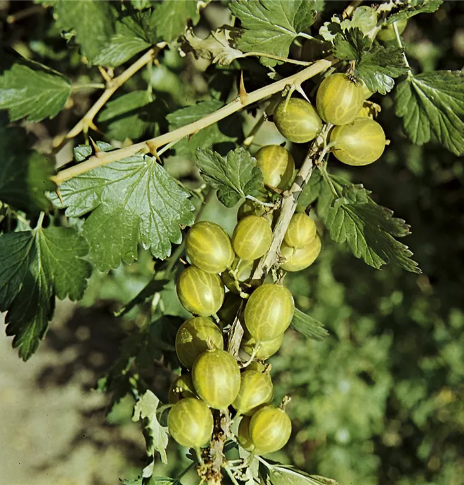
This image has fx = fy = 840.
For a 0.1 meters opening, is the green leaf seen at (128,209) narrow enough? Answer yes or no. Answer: yes
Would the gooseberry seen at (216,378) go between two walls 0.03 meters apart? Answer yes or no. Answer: yes
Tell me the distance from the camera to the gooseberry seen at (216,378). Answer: 0.274 meters from the camera.
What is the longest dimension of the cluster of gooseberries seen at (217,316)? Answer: Estimated 0.106 meters.
